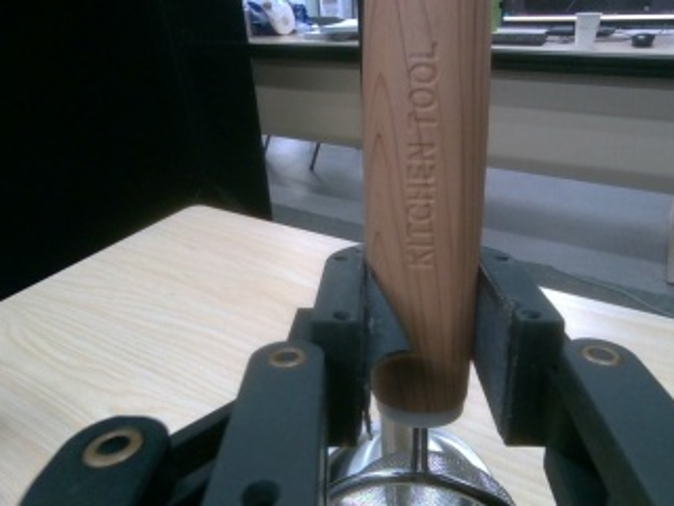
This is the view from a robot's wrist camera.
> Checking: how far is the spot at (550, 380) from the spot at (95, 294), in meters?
The distance is about 0.600 meters.
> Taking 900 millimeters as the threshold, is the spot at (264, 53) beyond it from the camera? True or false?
true
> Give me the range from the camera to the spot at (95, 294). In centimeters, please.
It's about 57.6 centimeters away.
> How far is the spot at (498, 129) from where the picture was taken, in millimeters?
It's 1423 millimeters away.
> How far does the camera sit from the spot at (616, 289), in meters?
That's 1.417 meters.
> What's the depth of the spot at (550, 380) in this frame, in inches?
Roughly 2.8 inches from the viewpoint.
